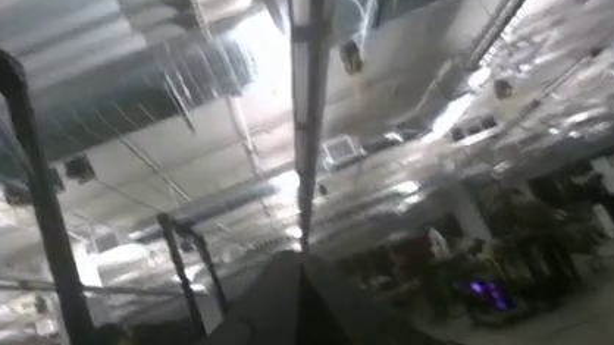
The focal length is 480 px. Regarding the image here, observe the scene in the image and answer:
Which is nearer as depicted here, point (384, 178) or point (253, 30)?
point (253, 30)

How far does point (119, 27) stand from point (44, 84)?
52.3 cm

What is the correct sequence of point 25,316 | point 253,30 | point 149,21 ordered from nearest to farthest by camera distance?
point 149,21
point 253,30
point 25,316

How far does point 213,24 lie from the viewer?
265.7 cm

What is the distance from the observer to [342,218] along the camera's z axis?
17.594 feet

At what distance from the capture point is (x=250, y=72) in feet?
10.044

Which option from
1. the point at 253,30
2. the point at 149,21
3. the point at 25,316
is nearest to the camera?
the point at 149,21

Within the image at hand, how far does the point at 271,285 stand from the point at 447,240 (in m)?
5.446

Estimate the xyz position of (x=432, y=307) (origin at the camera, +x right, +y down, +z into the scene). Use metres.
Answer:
(1.321, 1.435, 5.147)

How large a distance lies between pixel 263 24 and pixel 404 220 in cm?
315.8

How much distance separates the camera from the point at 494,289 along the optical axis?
16.746 feet

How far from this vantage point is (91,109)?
8.870 feet

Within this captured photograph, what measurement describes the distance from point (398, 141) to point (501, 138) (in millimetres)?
1152

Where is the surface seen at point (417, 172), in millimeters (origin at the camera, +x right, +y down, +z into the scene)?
(1214, 5, 5456)

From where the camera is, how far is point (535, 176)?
5318 millimetres

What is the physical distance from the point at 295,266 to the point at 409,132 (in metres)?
5.245

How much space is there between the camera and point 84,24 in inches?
87.90

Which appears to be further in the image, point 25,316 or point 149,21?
point 25,316

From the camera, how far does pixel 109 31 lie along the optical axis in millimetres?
2342

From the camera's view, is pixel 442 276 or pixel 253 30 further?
pixel 442 276

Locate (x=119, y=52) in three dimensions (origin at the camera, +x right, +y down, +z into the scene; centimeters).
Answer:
(-99.5, -64.1, 247.8)

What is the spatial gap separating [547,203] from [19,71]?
5313mm

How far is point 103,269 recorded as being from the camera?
15.596 feet
